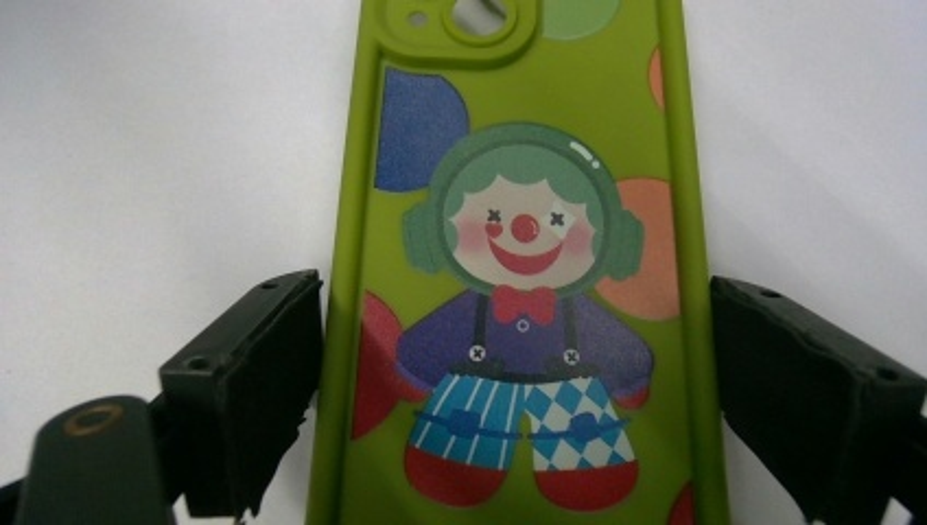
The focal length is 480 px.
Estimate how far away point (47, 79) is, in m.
0.116
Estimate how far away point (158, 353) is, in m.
0.100
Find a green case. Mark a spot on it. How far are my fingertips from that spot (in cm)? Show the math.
Where the fingertips would meet: pixel (500, 299), depth: about 11.2 cm
Green case: pixel (519, 399), depth: about 8.8 cm
Forward = object depth - fingertip depth = 8.8 - 11.2 = -2.4 cm
Right of the fingertips: about 0.2 cm
Down from the fingertips: about 1.7 cm
Straight-line distance = sqrt(forward^2 + right^2 + down^2) = sqrt((-2.4)^2 + 0.2^2 + 1.7^2) = 2.9 cm
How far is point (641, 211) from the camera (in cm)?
9.7
